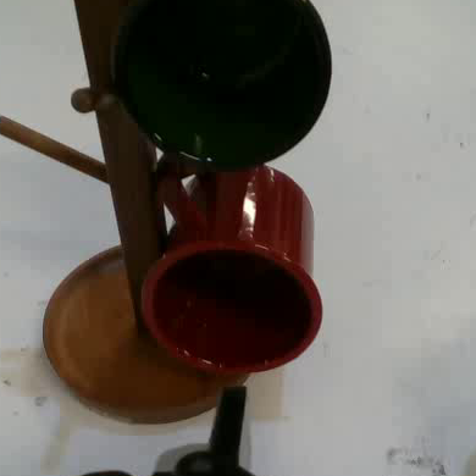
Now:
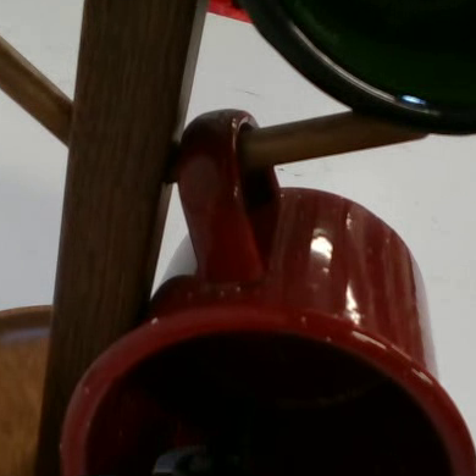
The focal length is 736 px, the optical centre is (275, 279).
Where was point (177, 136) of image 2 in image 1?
[154, 169]
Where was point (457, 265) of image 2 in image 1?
[383, 143]
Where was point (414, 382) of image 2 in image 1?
[273, 255]
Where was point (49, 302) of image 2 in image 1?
[121, 239]
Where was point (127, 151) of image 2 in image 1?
[133, 183]
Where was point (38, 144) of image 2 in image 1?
[85, 132]
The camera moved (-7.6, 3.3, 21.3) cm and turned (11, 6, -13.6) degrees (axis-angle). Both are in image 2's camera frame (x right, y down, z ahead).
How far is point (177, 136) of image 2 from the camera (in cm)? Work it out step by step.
Match in image 1: (154, 169)
Lens distortion: small
Without the rotation = (154, 169) rotated by (-11, -6, 13.6) degrees = (89, 274)
Parallax in y = 274 - 136 = 138 px
Pixels from centre = 274 - 279 = -5 px
Depth = (focal length * move down - pixels from centre * move ahead) / parallax = (736 * 3.3 - (-5) * 21.3) / 138 = (2428.8 - (-106.5)) / 138 = 2535.3 / 138 = 18.4 cm
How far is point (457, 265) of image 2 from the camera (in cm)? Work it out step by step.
Match in image 1: (383, 143)
Lens distortion: small
Without the rotation = (383, 143) rotated by (-11, -6, 13.6) degrees = (316, 305)
Parallax in x = 316 - 457 = -141 px
Pixels from centre = 316 - 275 = 41 px
Depth = (focal length * move right - pixels from centre * move ahead) / parallax = (736 * (-7.6) - 41 * 21.3) / (-141) = (-5593.6 - 873.3) / (-141) = -6466.9 / (-141) = 45.9 cm
